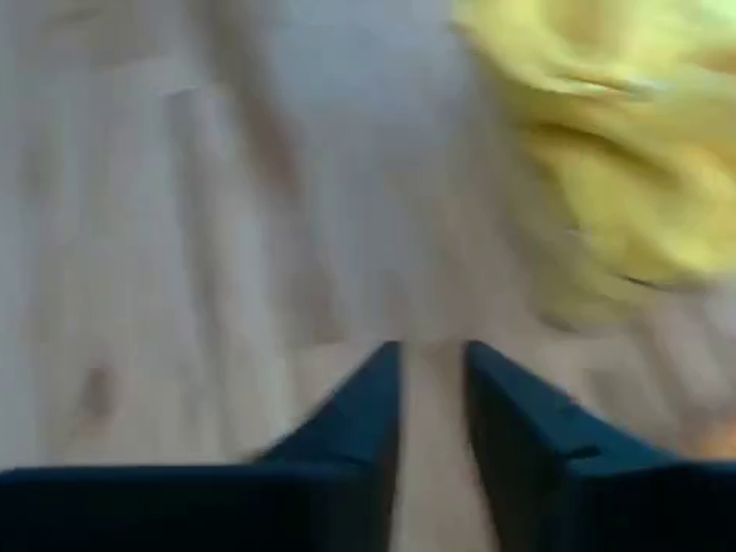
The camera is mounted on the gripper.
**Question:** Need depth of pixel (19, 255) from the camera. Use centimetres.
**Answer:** Roughly 34.1 centimetres.

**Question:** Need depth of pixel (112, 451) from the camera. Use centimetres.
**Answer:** Roughly 29.3 centimetres.

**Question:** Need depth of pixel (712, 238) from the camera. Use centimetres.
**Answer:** Roughly 24.9 centimetres.

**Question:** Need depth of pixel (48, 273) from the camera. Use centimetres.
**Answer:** Roughly 33.6 centimetres.

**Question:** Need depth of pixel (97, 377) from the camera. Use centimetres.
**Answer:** Roughly 31.0 centimetres.

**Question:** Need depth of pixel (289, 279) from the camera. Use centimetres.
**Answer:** Roughly 33.4 centimetres.

